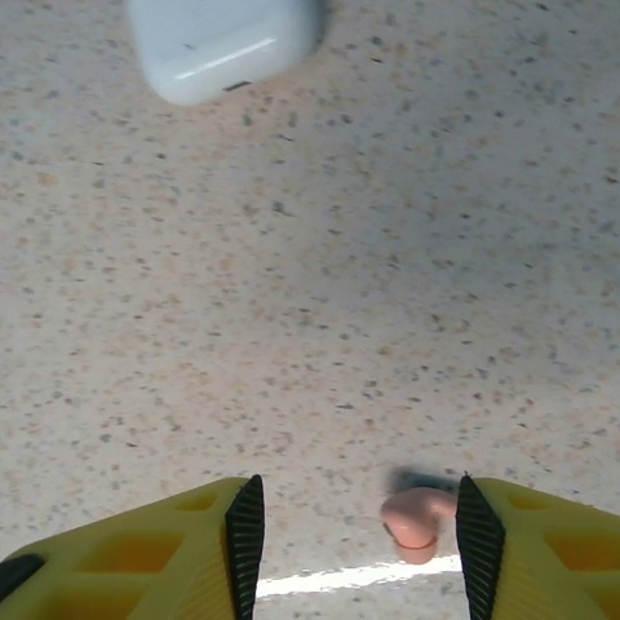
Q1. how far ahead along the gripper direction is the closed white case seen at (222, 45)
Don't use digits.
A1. ten centimetres

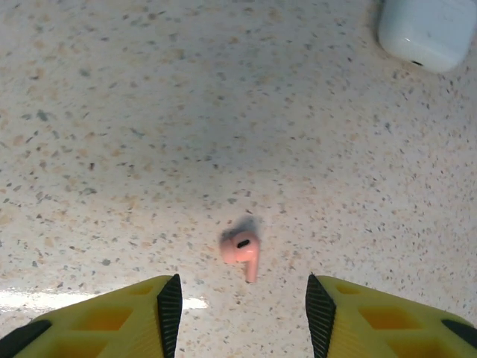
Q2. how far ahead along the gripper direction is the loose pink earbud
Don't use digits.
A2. five centimetres

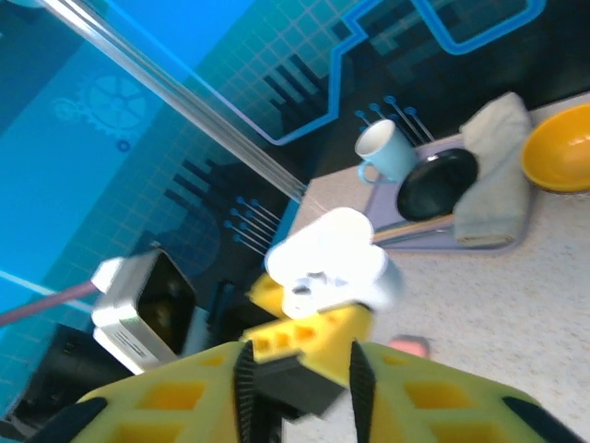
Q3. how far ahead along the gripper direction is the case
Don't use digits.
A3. nine centimetres

